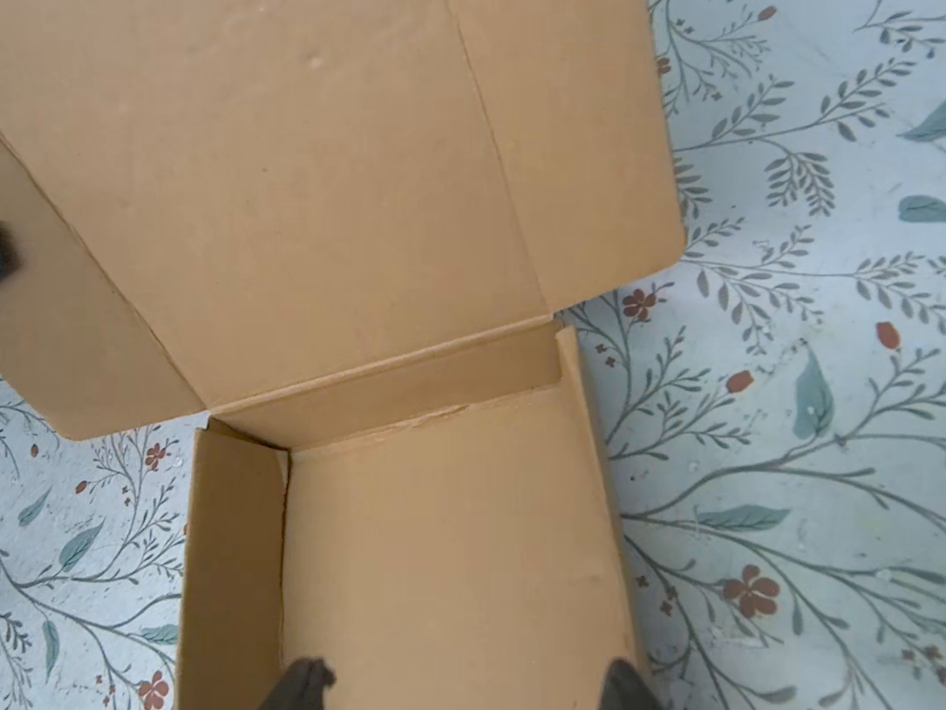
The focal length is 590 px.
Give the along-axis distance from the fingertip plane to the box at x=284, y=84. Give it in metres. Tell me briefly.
0.109 metres.
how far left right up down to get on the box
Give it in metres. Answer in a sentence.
Adjust 0.044 metres to the left and 0.078 metres up.
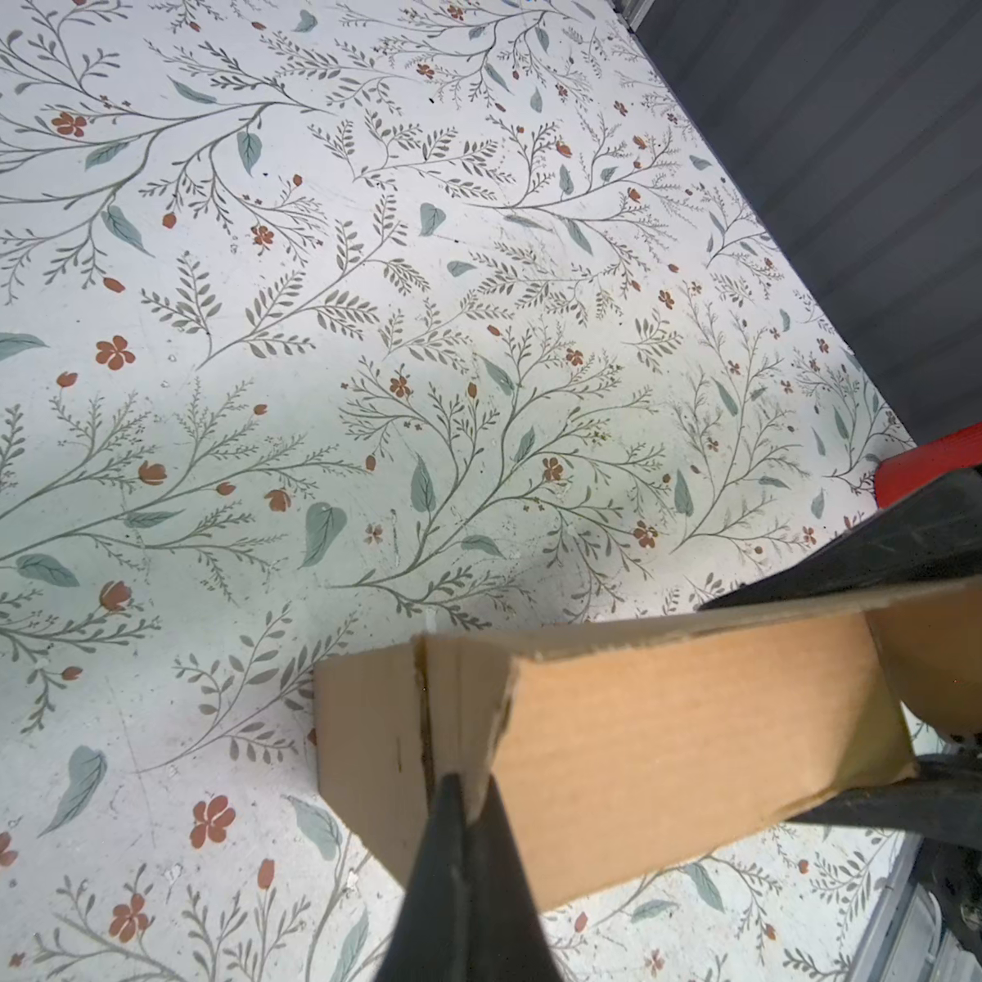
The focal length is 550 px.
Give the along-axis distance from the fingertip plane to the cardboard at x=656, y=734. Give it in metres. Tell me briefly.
0.030 metres.
